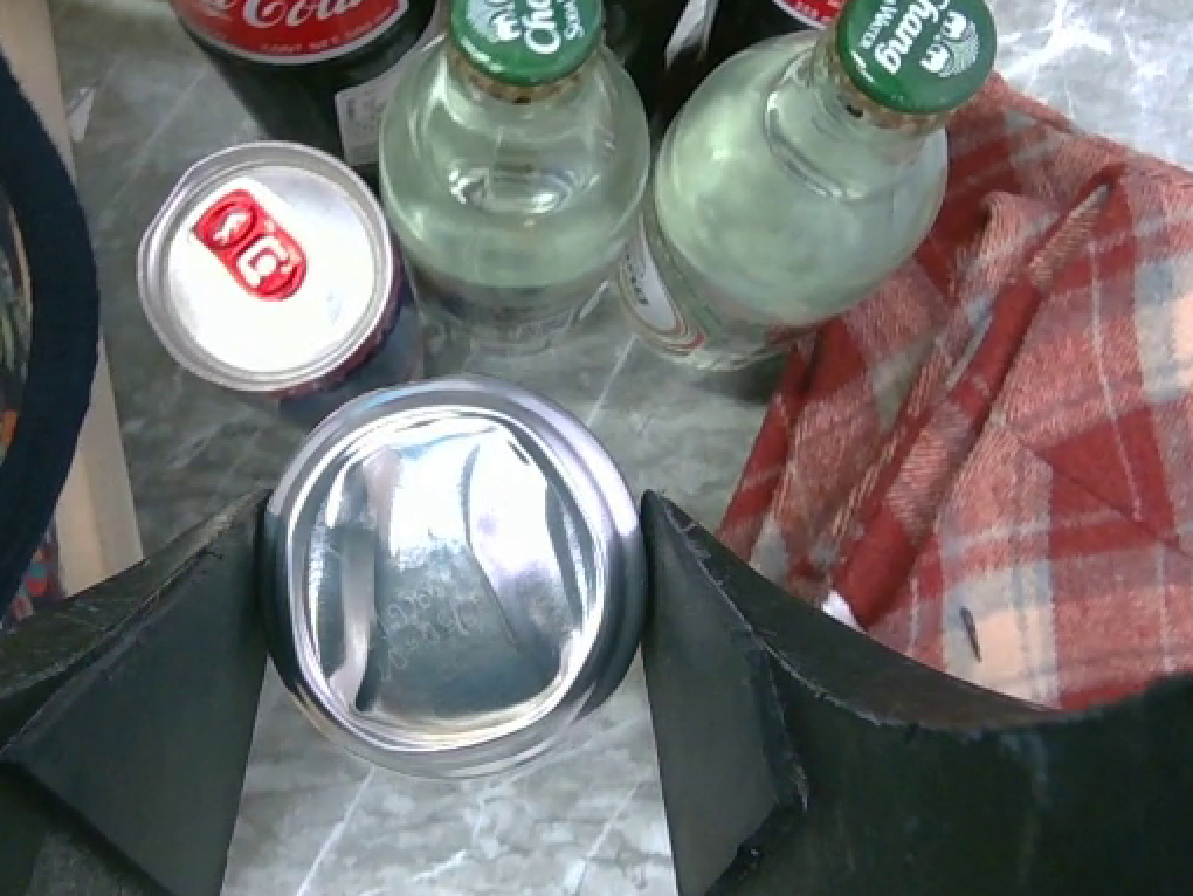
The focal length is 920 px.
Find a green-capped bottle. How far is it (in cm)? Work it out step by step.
Location: (801, 174)
Edge pixels: (743, 54), (881, 282)
Apparent size = √((881 − 743)² + (282 − 54)²) = 267 px
True size ≈ 5.9 cm
Distance from the camera = focal length × true size ÷ apparent size = 920 × 5.9 ÷ 267 = 20.3 cm
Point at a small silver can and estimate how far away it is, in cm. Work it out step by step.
Location: (274, 293)
Edge pixels: (159, 338), (388, 231)
Apparent size = √((388 − 159)² + (338 − 231)²) = 253 px
True size ≈ 5.1 cm
Distance from the camera = focal length × true size ÷ apparent size = 920 × 5.1 ÷ 253 = 18.5 cm
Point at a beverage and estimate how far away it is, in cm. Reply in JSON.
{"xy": [513, 127], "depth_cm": 17.4}
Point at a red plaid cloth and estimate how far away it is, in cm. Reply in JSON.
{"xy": [981, 462], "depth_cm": 27.1}
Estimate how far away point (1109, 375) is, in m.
0.28
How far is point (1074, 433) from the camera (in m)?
0.28
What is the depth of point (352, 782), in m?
0.30
